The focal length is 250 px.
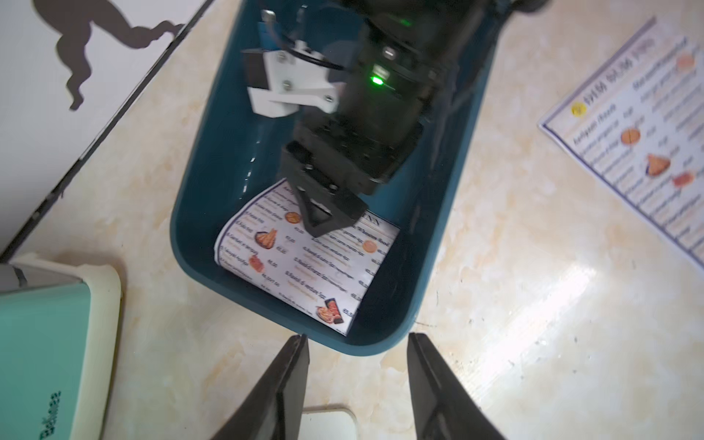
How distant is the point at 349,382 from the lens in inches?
10.34

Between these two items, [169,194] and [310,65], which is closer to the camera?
[310,65]

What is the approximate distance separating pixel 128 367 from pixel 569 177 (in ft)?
1.820

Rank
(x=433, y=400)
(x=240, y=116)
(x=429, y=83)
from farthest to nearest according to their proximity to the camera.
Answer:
(x=240, y=116), (x=429, y=83), (x=433, y=400)

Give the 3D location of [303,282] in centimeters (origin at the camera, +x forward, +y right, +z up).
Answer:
(20.1, -4.2, -5.4)

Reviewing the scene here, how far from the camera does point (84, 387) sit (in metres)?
0.289

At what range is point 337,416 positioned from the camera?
25.8cm

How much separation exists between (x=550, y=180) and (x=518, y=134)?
52 millimetres

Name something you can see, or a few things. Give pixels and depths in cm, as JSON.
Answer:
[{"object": "dark teal tub", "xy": [198, 228], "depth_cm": 25.2}]

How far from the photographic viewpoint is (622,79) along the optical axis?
23.7cm

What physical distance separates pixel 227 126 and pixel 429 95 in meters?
0.225

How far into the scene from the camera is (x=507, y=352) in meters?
0.235

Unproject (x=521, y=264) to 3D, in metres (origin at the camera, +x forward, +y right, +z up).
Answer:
(0.239, 0.163, -0.047)

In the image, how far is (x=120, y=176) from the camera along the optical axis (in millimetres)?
354

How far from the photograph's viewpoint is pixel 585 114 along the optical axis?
0.787ft

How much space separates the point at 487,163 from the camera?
25.4cm

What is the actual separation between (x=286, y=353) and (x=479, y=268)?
0.223 metres

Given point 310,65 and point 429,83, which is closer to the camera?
point 429,83
